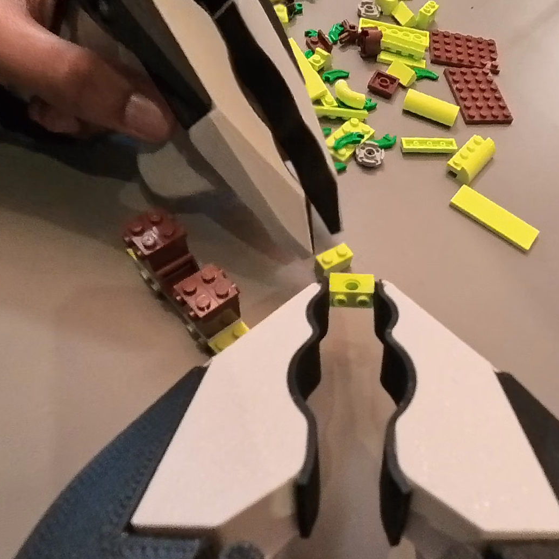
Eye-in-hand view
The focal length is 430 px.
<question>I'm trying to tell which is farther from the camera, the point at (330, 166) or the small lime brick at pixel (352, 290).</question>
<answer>The point at (330, 166)</answer>
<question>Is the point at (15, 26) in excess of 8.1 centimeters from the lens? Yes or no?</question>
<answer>Yes</answer>
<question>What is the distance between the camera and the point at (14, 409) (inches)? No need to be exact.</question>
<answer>7 inches</answer>
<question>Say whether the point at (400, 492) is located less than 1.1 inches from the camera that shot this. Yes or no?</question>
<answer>No</answer>
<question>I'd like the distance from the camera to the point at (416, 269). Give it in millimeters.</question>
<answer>205 millimeters</answer>
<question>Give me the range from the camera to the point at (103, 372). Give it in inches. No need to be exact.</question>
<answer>7 inches</answer>
